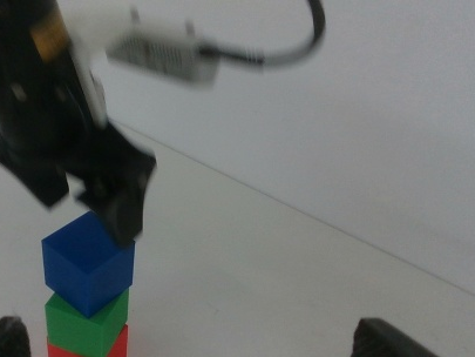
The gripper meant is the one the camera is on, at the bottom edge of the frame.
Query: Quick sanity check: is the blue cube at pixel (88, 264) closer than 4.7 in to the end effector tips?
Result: no
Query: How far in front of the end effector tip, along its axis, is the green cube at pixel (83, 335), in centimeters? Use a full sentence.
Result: Ignoring sideways offset, the green cube at pixel (83, 335) is ahead of the fingertips along the gripper's pointing direction by 26 cm.
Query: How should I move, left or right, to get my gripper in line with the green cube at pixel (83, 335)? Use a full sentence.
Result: Compared with the jaws, the green cube at pixel (83, 335) is off to the left.
